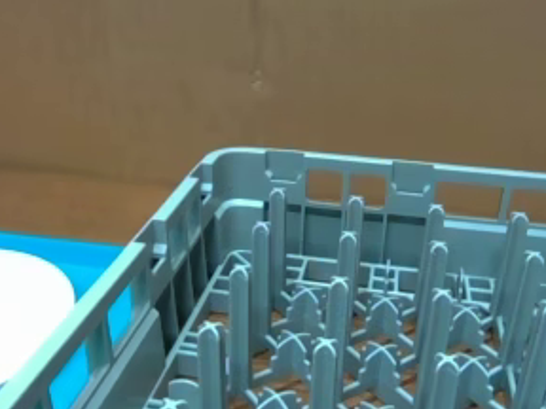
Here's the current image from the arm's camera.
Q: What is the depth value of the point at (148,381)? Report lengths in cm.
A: about 35.2 centimetres
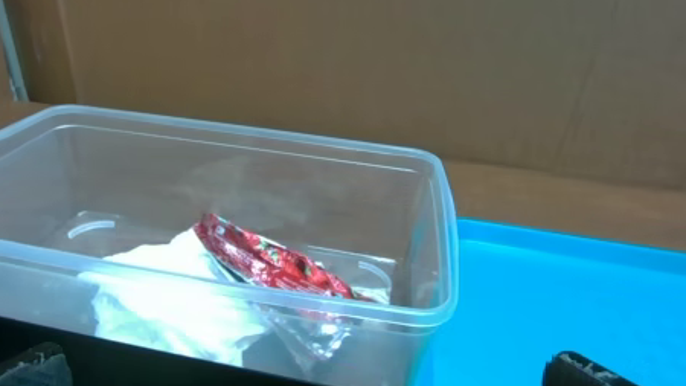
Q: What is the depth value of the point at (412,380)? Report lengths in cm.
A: about 25.7 centimetres
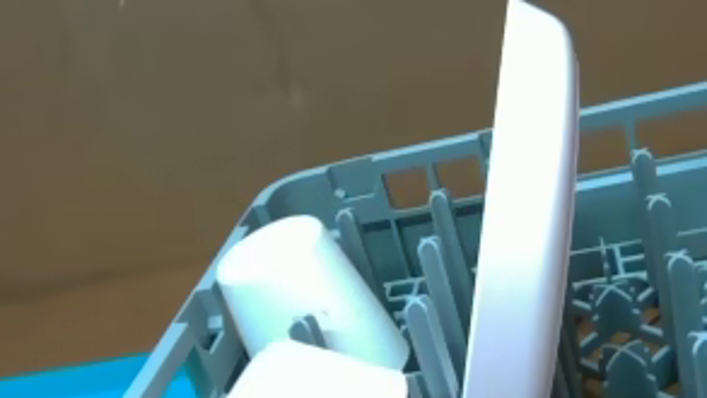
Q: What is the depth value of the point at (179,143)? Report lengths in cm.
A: about 63.0 centimetres
